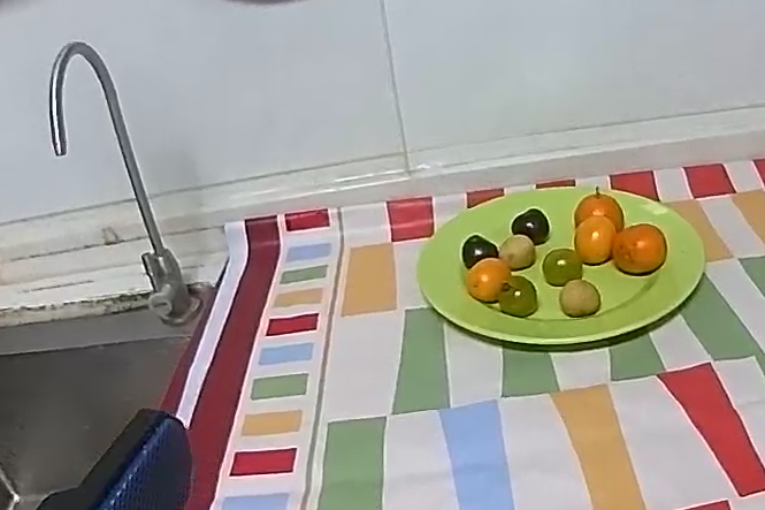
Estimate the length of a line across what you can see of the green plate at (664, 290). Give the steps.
Actual span ≈ 21.9 cm
Edge pixels: (417, 267), (704, 267)
Span in the image = 704 − 417 = 287 px
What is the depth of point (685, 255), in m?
0.52
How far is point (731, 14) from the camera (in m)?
0.62
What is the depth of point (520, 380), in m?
0.44
